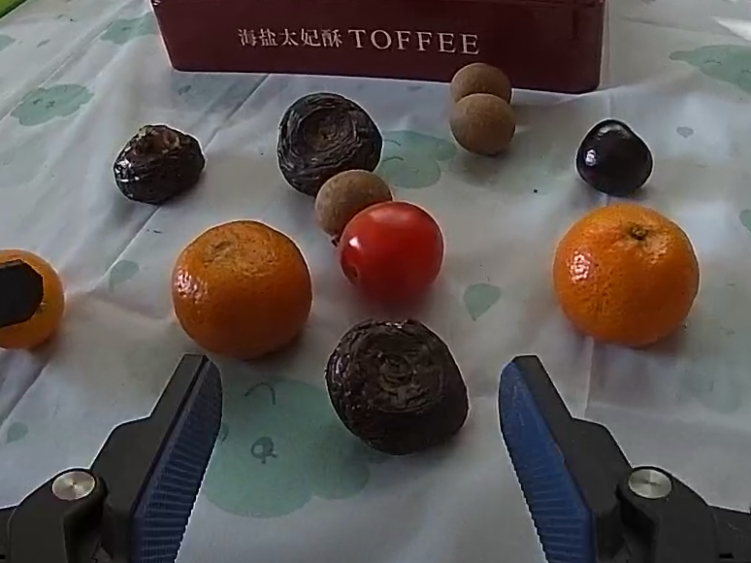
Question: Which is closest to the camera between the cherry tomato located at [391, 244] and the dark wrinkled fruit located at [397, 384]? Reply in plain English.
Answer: Closer: the dark wrinkled fruit

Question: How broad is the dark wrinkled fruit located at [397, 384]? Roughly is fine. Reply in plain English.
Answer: My estimate is 3 cm.

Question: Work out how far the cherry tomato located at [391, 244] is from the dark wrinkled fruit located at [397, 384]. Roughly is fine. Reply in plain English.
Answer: I get 4 cm.

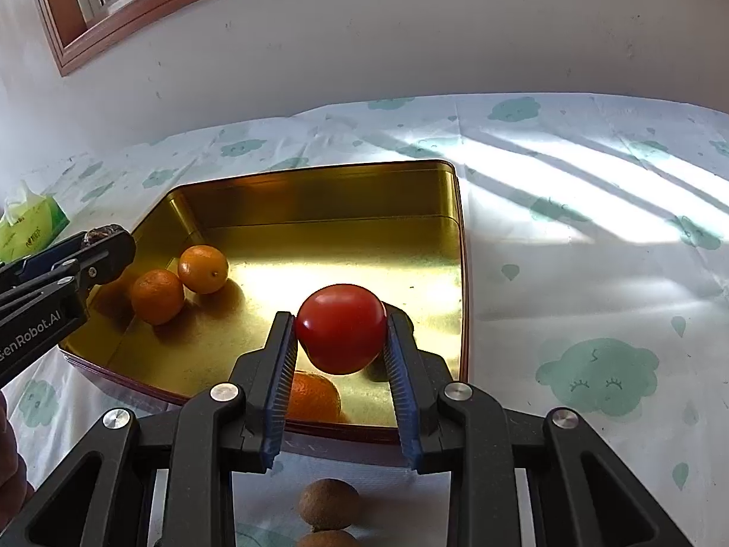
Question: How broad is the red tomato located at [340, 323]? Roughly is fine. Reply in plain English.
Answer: My estimate is 3 cm.

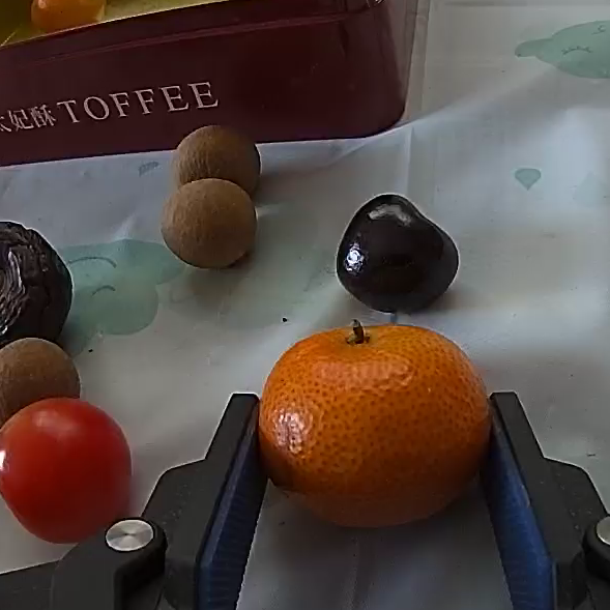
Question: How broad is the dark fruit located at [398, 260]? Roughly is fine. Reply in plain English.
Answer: My estimate is 3 cm.

